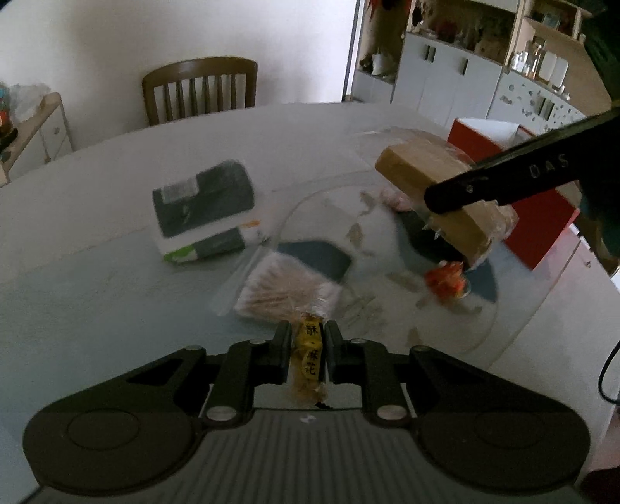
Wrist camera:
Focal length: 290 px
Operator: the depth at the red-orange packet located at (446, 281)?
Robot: ~0.235 m
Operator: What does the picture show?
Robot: Two black grippers are handling packaged items over a pale table in a room with a wooden chair and white cabinets.
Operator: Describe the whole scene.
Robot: A black gripper holds a small yellow packet above a pale table with several packages on it. At the right, another black gripper arm marked "DAS" holds a brown package in clear wrapping near a red box. A wooden chair stands behind the table, with white cabinets and shelves in the background.
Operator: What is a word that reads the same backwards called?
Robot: A palindrome
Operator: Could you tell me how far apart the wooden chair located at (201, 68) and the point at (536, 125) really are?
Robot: ~2.003 m
